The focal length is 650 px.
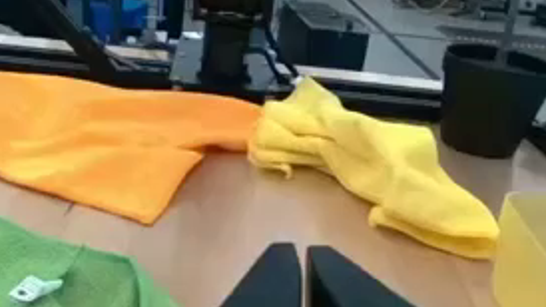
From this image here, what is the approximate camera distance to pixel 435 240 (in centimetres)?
50.3

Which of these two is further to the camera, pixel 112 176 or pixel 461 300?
pixel 112 176

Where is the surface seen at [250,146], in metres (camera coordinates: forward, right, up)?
(0.595, -0.022, 0.006)

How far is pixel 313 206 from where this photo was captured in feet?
1.779

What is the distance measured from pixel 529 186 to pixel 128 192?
1.289 ft

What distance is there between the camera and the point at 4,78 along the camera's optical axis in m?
0.633

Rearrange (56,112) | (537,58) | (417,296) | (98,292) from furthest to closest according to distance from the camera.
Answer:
(537,58)
(56,112)
(417,296)
(98,292)

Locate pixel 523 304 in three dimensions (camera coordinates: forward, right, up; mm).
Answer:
(407, 155, -94)

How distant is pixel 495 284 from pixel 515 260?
0.040 m

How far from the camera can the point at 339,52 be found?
2.345m

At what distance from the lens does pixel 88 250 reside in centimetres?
42.8

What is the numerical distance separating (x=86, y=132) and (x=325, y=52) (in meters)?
1.811

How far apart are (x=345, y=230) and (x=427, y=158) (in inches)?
3.50

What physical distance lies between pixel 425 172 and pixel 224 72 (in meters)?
0.293

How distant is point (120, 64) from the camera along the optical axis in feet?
2.479

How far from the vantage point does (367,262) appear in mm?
472

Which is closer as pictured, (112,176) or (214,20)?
(112,176)

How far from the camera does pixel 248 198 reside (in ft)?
1.776

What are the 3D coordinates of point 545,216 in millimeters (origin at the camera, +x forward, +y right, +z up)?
(449, 185, -43)

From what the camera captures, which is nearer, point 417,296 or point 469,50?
point 417,296

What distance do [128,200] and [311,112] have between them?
0.653 feet

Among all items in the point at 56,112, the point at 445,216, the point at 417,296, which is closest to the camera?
the point at 417,296

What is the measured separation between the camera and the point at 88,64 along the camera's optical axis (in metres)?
0.742
